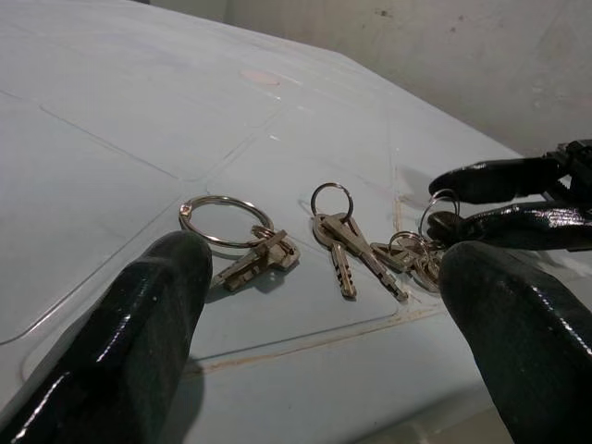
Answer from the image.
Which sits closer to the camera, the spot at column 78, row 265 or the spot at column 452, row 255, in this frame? The spot at column 452, row 255
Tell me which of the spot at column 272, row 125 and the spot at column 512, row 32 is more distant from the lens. The spot at column 512, row 32
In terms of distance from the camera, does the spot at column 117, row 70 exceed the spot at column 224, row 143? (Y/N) Y
